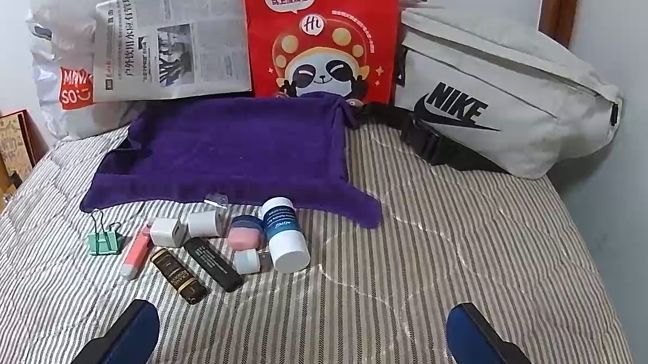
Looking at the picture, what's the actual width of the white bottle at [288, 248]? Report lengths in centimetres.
Width-wise, the white bottle at [288, 248] comes in at 3cm.
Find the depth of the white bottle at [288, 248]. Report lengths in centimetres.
The depth of the white bottle at [288, 248] is 31cm.
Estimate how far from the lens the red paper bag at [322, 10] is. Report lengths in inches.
The distance between the lens and the red paper bag at [322, 10] is 17in.
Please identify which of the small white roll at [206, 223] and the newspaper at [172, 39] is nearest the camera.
Weighing the small white roll at [206, 223] against the newspaper at [172, 39] for camera distance, the nearer is the small white roll.
